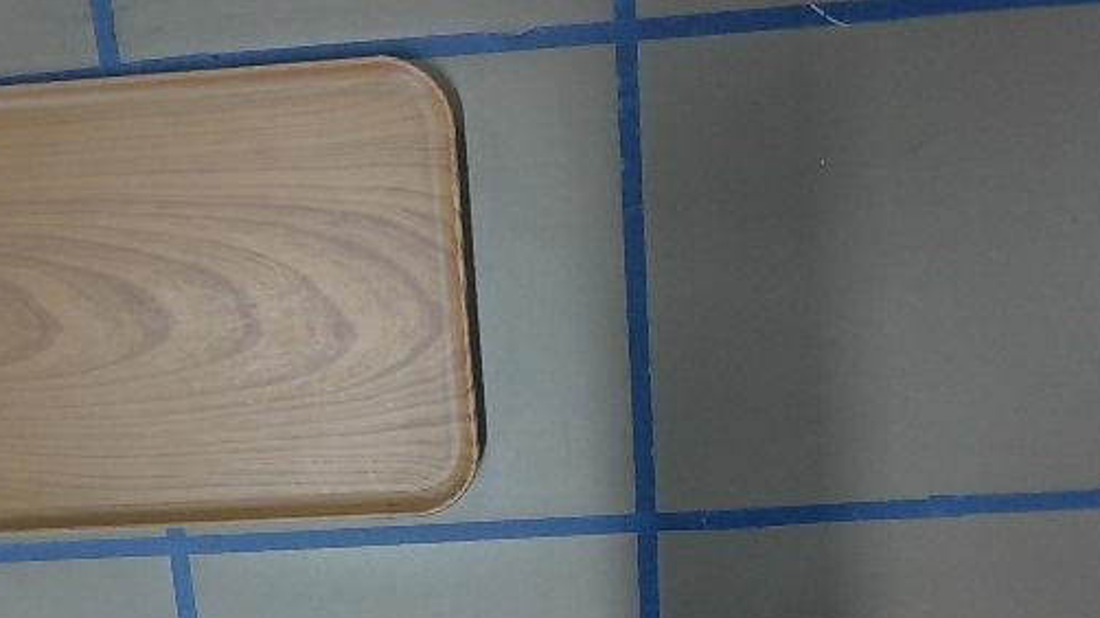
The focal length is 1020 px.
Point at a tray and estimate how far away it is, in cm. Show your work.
Pixel: (163, 299)
Edge pixels: (133, 79), (167, 523)
Apparent size = sqrt((167 - 133)**2 + (523 - 79)**2) = 445 px
Actual size ~ 22.5 cm
Depth = focal length * actual size / apparent size = 1020 * 22.5 / 445 = 51.6 cm
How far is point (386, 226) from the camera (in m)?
0.491
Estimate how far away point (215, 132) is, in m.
0.487
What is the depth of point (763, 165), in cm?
47.7
